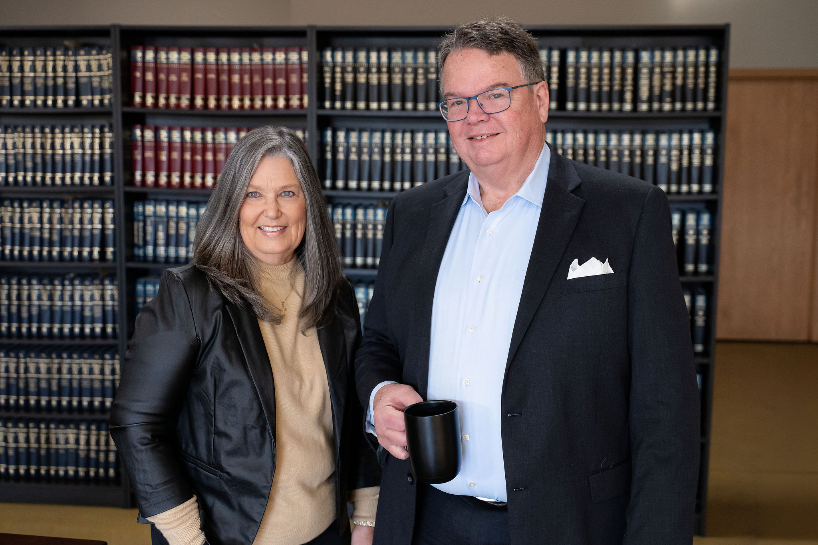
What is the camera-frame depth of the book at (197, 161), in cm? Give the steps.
Edges: (197, 127), (197, 188)
True size across the line of sight ≈ 25.9 cm
Apparent size = 188 − 127 = 61 px
Focal length ≈ 950 px
Depth = focal length × true size / apparent size = 950 × 25.9 / 61 = 403.4 cm
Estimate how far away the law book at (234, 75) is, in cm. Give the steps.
Edges: (234, 48), (235, 109)
True size across the line of sight ≈ 25.7 cm
Apparent size = √((235 − 234)² + (109 − 48)²) = 61 px
Depth = focal length × true size / apparent size = 950 × 25.7 / 61 = 400.2 cm
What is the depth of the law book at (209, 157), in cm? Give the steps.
Edges: (208, 127), (209, 187)
True size across the line of sight ≈ 25.6 cm
Apparent size = √((209 − 208)² + (187 − 127)²) = 60 px
Depth = focal length × true size / apparent size = 950 × 25.6 / 60 = 405.3 cm
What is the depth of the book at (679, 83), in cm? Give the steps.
Edges: (680, 48), (678, 110)
True size across the line of sight ≈ 25.1 cm
Apparent size = √((680 − 678)² + (110 − 48)²) = 62 px
Depth = focal length × true size / apparent size = 950 × 25.1 / 62 = 384.6 cm
